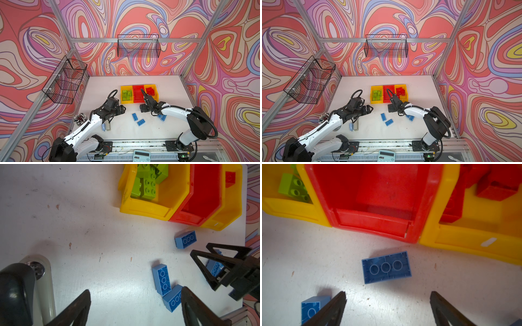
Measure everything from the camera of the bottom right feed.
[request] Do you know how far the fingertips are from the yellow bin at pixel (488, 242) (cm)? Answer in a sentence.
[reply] The separation between the fingertips and the yellow bin at pixel (488, 242) measures 11.6 cm.
